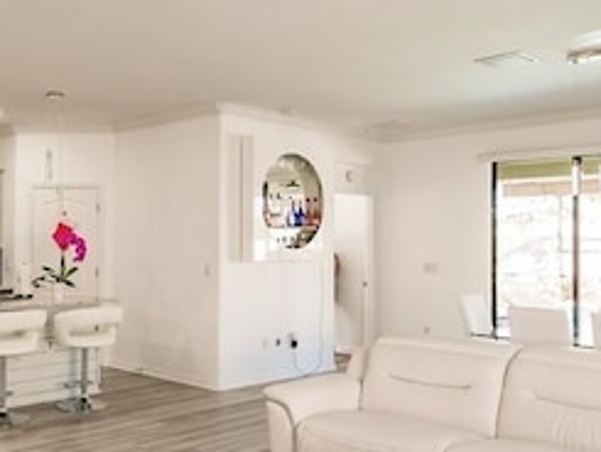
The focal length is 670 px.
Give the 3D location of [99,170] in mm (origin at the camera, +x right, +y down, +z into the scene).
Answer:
(-2331, -630, 7482)

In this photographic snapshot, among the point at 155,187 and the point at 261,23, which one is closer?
the point at 261,23

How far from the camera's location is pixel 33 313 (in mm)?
4885

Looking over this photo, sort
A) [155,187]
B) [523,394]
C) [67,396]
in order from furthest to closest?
[155,187] → [67,396] → [523,394]

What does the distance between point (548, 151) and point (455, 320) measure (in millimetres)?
2084

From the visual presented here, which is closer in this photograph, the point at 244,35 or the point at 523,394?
the point at 523,394

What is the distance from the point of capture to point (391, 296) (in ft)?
27.6

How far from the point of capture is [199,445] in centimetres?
456

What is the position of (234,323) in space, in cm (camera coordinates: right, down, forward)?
(-68, 95, 651)

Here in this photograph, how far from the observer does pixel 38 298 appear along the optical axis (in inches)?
250

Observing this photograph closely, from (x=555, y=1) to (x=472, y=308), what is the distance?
9.58ft

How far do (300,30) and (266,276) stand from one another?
126 inches

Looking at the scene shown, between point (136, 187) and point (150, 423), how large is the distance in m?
2.99

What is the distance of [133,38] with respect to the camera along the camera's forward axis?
168 inches

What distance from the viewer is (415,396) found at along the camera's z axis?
12.1 ft

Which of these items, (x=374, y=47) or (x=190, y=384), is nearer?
(x=374, y=47)

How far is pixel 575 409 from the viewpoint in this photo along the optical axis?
10.5 feet

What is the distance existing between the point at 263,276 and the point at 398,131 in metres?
2.49

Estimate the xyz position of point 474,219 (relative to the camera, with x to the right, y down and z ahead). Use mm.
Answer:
(1897, -63, 7719)

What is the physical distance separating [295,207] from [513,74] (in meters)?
2.75

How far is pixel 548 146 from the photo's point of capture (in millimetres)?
7234

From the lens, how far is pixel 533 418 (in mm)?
3298

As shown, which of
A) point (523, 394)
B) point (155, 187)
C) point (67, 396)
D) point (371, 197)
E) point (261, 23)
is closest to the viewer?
point (523, 394)
